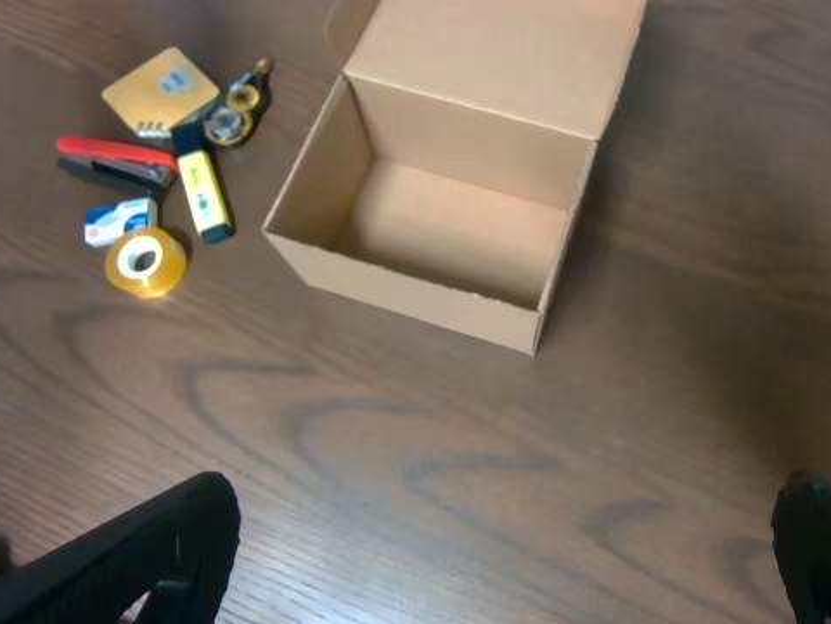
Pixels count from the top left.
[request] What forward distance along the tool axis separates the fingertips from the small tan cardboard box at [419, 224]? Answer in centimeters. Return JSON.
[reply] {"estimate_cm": 38.7}
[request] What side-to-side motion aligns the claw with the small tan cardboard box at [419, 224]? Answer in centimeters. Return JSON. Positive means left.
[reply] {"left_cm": 6.8}
